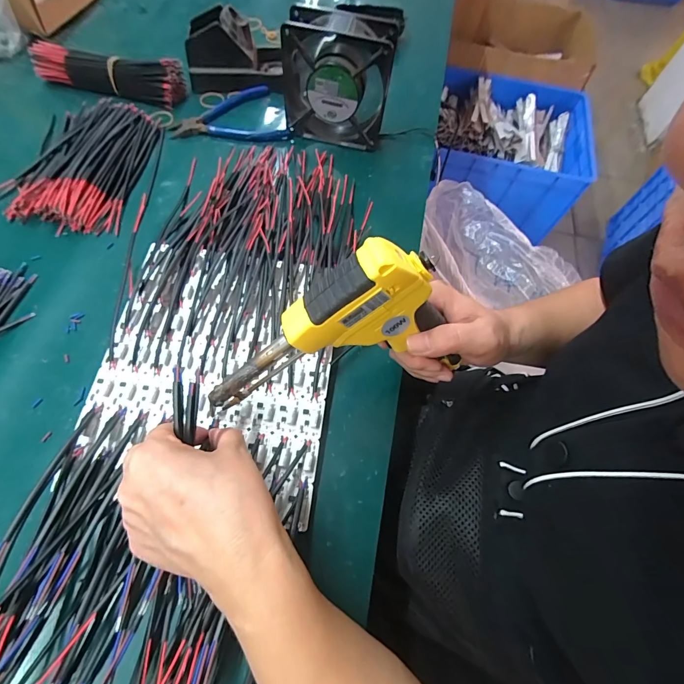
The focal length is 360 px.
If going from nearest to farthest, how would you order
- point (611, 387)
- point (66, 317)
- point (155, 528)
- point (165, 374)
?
point (155, 528) < point (611, 387) < point (165, 374) < point (66, 317)

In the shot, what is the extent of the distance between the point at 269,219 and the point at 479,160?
112.6cm

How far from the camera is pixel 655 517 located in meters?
0.163

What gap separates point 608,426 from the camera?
200mm

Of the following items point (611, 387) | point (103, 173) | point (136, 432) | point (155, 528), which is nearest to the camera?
point (155, 528)

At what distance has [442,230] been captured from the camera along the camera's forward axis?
32.65 inches

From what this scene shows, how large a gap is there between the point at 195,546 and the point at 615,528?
8.00 inches

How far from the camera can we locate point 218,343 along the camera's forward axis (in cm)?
31.7

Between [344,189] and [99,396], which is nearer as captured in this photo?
[99,396]

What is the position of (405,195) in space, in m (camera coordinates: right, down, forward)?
(0.073, -0.176, 0.457)

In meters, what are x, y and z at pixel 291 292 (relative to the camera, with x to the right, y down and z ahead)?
(-0.050, -0.047, 0.351)

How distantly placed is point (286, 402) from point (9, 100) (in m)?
0.621

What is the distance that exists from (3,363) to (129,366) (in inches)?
4.64

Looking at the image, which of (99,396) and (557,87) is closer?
(99,396)

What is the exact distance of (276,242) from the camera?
383mm

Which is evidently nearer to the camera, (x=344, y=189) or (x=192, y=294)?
(x=192, y=294)

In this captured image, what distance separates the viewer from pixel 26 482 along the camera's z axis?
0.259m

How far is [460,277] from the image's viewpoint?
2.796ft

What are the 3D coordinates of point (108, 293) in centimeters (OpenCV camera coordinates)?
(-23.6, -4.8, 35.1)

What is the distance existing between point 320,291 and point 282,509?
0.167 metres

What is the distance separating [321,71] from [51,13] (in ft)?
1.627

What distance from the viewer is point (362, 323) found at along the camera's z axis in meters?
0.225

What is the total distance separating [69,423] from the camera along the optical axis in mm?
285
